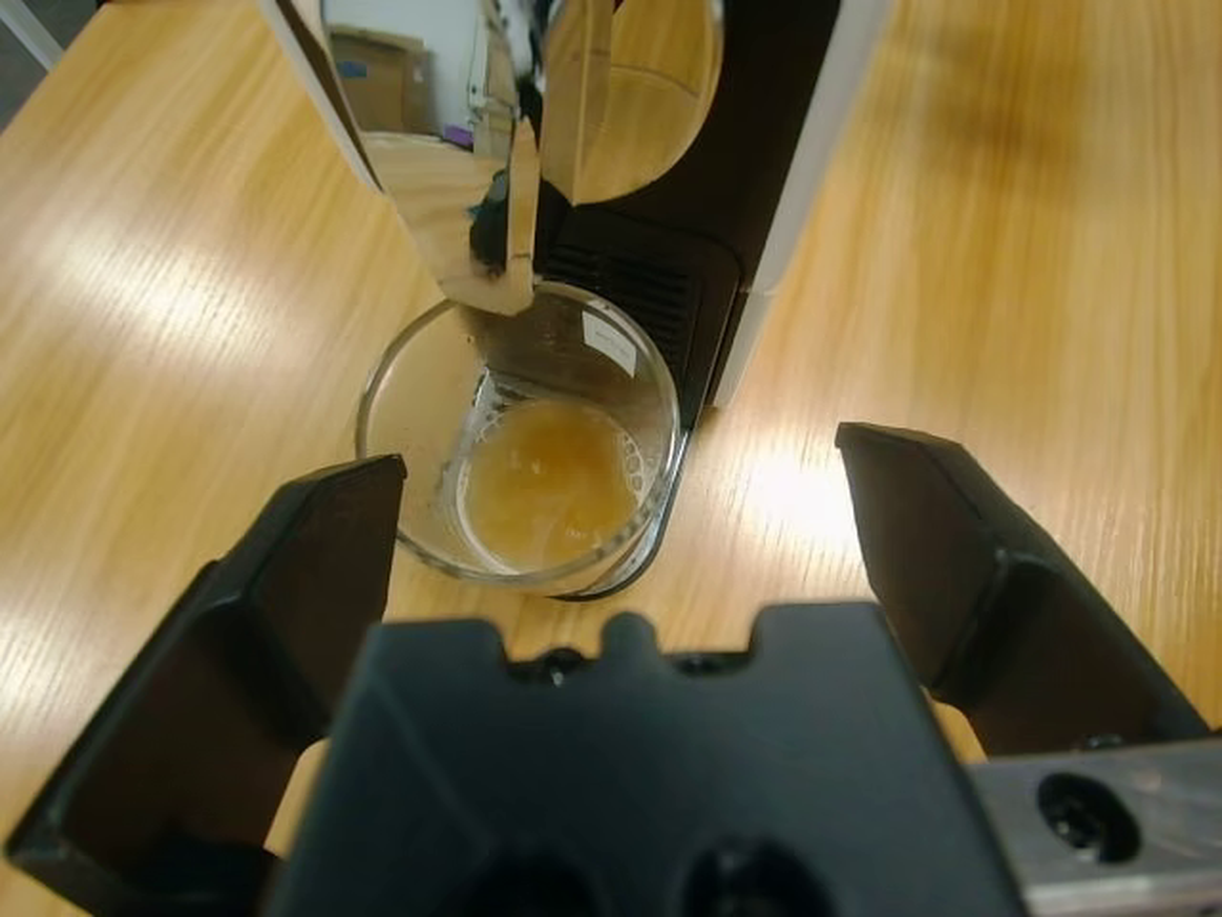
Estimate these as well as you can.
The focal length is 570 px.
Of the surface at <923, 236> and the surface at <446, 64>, the surface at <923, 236> is lower.
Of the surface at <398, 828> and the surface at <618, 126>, the surface at <398, 828> is higher.
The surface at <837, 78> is 6.4 inches above the tabletop.
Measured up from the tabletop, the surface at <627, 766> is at 7.0 inches.
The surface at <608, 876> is 7.1 inches above the tabletop.
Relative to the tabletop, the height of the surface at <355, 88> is 6.7 inches.
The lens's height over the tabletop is 8.9 inches.
